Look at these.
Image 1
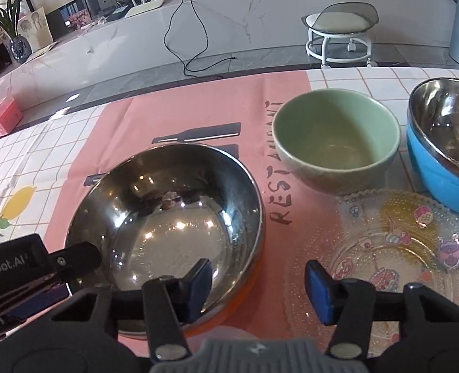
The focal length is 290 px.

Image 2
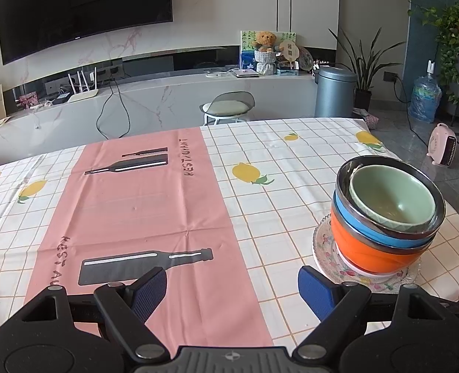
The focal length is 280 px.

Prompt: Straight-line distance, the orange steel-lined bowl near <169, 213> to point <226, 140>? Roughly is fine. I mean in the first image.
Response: 12 cm

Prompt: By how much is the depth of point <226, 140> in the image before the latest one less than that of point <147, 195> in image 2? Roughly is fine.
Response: 14 cm

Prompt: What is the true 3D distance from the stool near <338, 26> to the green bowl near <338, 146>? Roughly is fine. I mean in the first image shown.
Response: 95 cm

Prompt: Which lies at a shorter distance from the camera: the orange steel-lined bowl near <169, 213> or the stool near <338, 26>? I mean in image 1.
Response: The orange steel-lined bowl

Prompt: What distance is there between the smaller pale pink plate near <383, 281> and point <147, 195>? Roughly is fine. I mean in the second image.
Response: 37 cm

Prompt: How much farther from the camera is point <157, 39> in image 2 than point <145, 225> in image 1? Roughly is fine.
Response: 136 cm

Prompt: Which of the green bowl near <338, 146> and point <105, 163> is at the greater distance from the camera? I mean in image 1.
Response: Point <105, 163>

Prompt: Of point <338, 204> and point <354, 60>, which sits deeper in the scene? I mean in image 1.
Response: Point <354, 60>

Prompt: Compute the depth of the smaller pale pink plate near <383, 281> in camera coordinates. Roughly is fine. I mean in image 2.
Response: 27 cm

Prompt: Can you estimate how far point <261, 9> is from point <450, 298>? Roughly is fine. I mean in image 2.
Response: 187 cm

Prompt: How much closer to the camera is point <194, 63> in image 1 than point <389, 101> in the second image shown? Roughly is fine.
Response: 78 cm

